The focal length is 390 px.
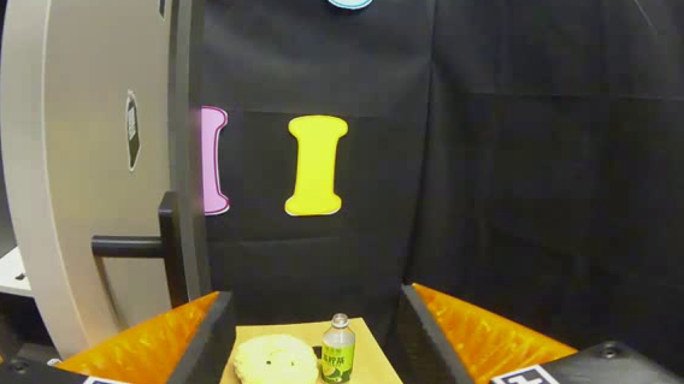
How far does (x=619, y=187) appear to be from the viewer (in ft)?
2.010

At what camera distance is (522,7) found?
2.490 ft

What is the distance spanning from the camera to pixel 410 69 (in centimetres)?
108.2

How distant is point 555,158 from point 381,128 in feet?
1.683

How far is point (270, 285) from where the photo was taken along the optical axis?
3.797ft

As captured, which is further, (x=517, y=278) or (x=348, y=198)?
(x=348, y=198)

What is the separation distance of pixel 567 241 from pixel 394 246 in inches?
23.29

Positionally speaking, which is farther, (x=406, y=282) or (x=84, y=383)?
(x=406, y=282)

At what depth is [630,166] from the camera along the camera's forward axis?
0.586 meters

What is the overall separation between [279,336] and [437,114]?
80.9 cm

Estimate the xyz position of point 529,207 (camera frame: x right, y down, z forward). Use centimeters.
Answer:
(42.7, 5.6, 83.6)

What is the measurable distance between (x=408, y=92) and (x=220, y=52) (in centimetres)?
54.7

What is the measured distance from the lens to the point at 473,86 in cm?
96.5

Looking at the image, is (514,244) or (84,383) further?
(514,244)

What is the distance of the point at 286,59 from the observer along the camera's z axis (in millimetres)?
971

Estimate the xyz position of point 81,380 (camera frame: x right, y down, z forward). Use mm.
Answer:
(-61, 58, 71)

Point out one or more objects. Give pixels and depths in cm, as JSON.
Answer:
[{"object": "yellow plush-like slipper", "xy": [275, 368], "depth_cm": 65.8}, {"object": "small bottle", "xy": [337, 349], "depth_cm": 66.2}]

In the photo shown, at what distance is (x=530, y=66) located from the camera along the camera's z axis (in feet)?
2.567
